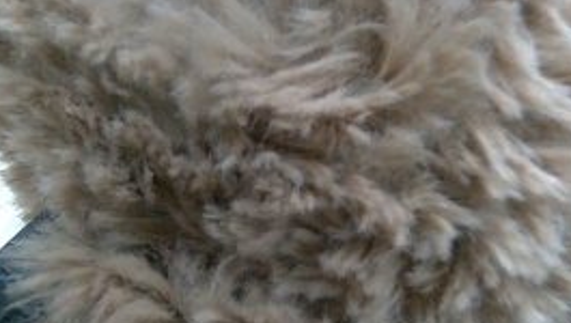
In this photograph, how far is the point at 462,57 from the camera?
2.17 inches

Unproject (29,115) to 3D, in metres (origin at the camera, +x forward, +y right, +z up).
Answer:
(0.060, -0.034, 0.006)

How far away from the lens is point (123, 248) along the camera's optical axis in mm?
61

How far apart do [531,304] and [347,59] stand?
0.040 meters

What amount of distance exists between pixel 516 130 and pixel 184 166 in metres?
0.040

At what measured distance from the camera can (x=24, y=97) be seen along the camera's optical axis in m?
0.060

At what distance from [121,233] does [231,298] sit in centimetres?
1.7

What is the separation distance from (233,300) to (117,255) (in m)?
0.017

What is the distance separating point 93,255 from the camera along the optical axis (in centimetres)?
6.1

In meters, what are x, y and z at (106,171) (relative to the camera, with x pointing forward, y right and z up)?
(0.058, -0.023, -0.001)

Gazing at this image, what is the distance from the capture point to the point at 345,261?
0.057 metres

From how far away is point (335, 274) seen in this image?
0.187 feet

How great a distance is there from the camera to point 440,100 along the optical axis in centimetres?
5.6

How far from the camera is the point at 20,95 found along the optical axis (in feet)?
0.196

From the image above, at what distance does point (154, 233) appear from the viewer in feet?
0.198

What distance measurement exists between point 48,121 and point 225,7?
0.091 feet

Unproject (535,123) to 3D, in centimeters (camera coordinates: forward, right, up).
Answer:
(5.8, 3.0, 0.4)

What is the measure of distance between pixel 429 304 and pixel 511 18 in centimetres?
3.6
